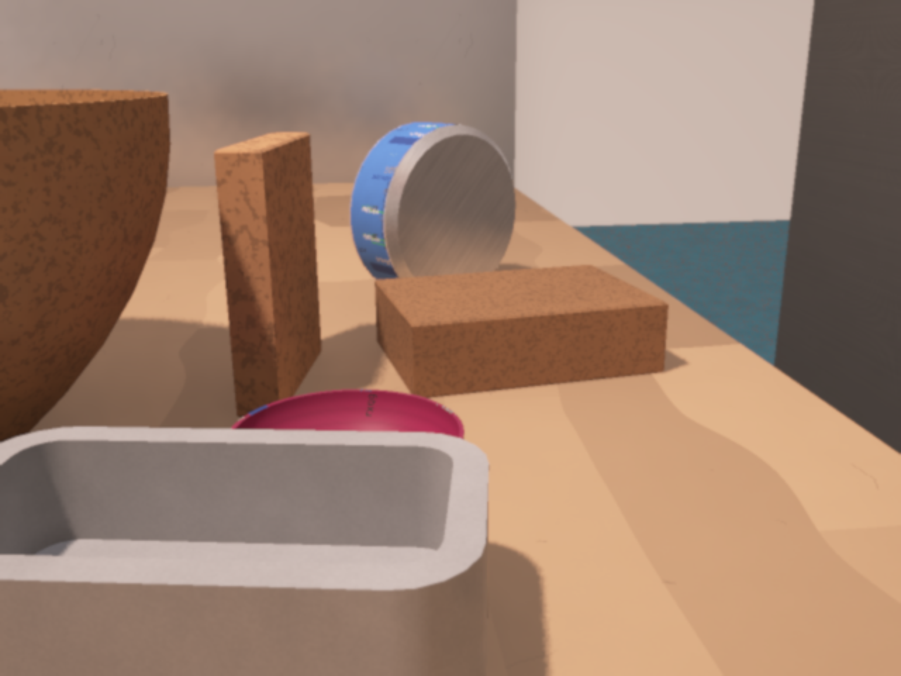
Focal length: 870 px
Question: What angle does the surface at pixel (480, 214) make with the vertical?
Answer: Roughly 0 degrees

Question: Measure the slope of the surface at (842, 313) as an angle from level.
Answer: Roughly 90 degrees

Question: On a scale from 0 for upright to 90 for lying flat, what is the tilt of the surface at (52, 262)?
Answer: Roughly 19 degrees

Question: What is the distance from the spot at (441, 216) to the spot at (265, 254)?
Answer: Roughly 149 mm

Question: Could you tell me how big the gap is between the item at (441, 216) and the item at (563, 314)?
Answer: Roughly 36 mm

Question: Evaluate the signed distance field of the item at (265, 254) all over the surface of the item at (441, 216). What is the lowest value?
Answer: Roughly 56 mm

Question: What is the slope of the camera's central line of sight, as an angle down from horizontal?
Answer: Roughly 18 degrees

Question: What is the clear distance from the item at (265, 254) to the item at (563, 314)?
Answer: Roughly 24 mm

